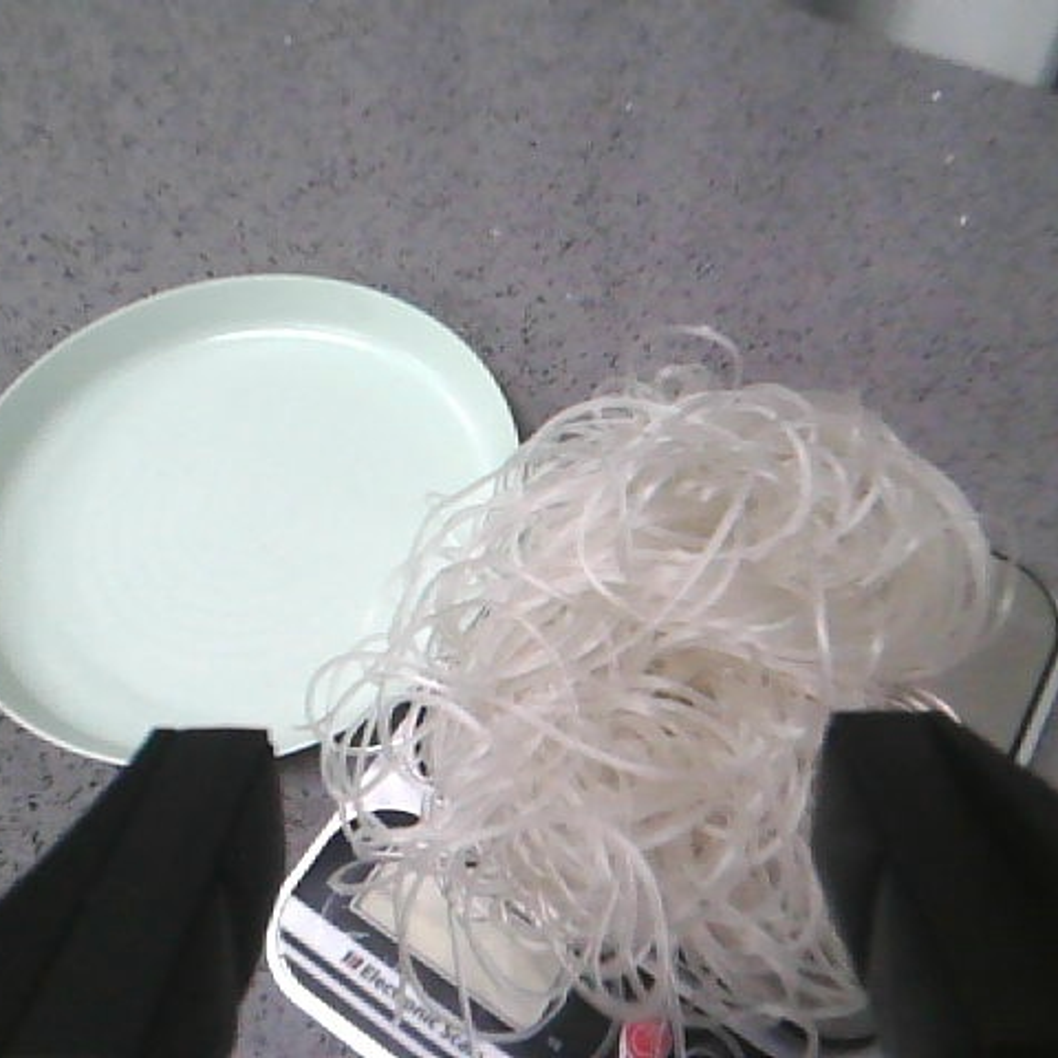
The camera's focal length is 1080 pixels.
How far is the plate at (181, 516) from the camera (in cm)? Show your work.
Actual size ≈ 18.4 cm
Opposite edges: (41, 734), (351, 284)
Size in pixels = √((351 − 41)² + (734 − 284)²) = 546 px
Distance from the camera = focal length × actual size / size in pixels = 1080 × 18.4 / 546 = 36.4 cm
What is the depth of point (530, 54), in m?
0.49
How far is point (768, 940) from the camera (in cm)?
24.8
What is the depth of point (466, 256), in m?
0.43
